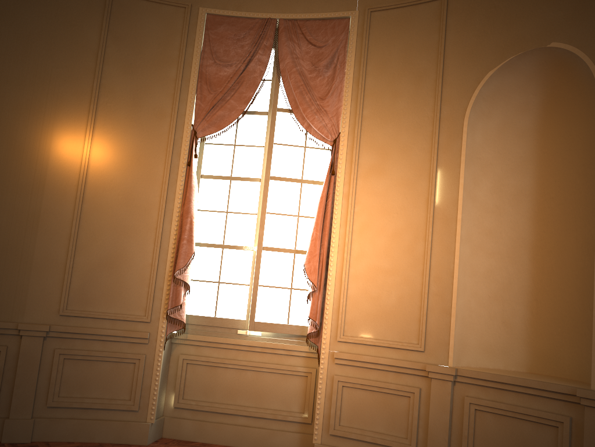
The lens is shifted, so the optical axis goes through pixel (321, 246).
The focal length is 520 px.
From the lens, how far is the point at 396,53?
4.24m

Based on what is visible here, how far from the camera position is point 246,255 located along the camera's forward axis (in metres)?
4.55

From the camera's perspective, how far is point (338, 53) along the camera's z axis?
4436mm

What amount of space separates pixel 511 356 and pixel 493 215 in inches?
41.7

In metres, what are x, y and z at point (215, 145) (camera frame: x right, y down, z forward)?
(-0.97, -0.93, 4.71)

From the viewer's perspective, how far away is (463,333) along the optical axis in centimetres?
374

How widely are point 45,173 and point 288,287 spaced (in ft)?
7.13

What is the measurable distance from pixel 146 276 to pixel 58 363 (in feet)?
3.08

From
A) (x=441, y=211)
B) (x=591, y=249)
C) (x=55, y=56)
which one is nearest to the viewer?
(x=591, y=249)

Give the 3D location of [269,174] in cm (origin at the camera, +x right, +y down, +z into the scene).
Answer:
(-45, -64, 449)

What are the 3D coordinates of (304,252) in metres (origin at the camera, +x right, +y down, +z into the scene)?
(-0.15, 0.04, 4.44)

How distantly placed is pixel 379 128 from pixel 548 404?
2.38m

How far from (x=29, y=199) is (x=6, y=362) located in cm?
127

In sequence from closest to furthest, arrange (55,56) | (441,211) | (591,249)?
1. (591,249)
2. (441,211)
3. (55,56)

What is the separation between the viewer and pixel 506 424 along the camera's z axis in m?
3.35

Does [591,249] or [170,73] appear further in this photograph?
[170,73]

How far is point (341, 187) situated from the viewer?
424cm

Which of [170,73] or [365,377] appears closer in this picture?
[365,377]

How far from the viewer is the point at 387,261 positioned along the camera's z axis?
401 centimetres

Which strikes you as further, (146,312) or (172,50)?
(172,50)

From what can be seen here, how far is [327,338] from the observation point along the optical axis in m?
4.10

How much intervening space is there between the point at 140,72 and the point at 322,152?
171 cm

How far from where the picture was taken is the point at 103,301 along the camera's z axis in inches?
166
